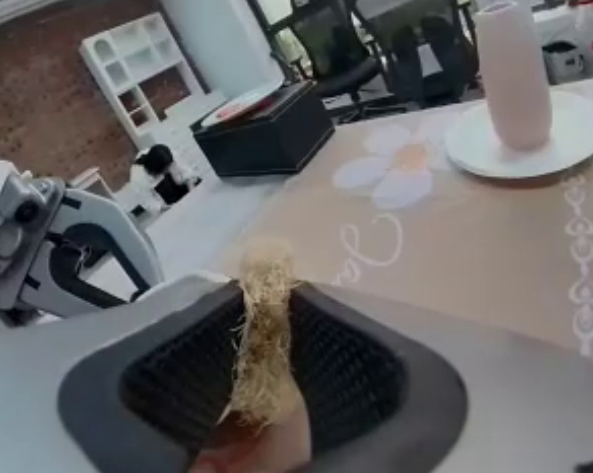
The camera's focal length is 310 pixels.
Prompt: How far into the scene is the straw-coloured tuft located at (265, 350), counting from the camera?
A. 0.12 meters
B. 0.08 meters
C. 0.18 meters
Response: A

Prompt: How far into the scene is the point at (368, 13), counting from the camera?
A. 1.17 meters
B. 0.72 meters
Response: A

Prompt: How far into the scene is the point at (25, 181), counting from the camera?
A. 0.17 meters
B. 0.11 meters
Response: A

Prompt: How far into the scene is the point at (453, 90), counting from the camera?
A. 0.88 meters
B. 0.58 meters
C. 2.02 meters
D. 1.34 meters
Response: D

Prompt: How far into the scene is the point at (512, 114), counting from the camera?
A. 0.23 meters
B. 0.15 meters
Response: A

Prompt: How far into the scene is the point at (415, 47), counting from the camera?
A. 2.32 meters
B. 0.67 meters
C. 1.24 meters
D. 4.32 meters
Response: C

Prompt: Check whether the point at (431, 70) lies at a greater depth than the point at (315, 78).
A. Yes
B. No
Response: B

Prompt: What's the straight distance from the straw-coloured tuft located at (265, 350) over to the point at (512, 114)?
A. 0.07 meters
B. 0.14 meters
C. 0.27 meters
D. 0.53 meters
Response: C

